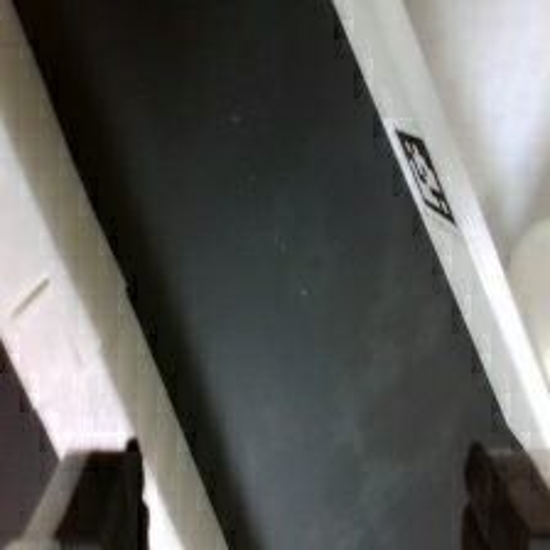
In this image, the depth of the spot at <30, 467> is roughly 13.9 cm.
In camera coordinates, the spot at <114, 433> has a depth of 12.4 cm.
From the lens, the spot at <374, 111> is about 13.3 cm away.
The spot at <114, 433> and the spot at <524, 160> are 15.2 cm apart.
